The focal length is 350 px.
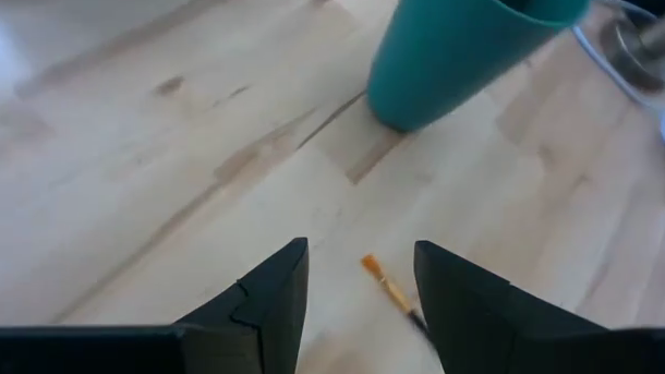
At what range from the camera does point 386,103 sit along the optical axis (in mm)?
243

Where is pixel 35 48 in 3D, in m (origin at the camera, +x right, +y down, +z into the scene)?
(-0.175, -0.081, 0.205)

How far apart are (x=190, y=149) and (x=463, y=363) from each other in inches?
7.38

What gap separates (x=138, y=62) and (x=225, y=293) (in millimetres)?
208

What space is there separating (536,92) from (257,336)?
0.352 m

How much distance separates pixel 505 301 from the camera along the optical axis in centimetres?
6.7

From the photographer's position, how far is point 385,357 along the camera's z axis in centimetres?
20.2

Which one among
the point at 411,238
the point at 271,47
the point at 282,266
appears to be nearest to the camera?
the point at 282,266

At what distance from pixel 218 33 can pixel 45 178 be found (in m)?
0.141

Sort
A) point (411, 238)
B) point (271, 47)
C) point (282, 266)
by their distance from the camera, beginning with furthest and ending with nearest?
point (271, 47)
point (411, 238)
point (282, 266)

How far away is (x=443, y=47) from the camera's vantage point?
0.609 ft

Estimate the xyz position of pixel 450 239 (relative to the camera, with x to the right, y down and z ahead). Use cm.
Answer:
(8.1, 3.6, 24.3)

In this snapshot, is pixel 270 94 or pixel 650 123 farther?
pixel 650 123

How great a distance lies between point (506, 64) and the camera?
0.186 meters

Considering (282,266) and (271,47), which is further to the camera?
(271,47)

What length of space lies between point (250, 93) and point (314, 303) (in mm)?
142

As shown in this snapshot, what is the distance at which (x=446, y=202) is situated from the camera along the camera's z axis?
0.253 metres

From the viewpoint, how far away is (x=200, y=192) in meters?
0.204

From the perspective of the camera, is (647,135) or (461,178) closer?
(461,178)

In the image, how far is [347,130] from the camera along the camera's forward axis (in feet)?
0.817

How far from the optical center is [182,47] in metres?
0.235

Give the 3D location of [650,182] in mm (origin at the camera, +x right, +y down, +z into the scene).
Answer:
(295, -4, 326)

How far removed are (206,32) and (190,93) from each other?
0.052m
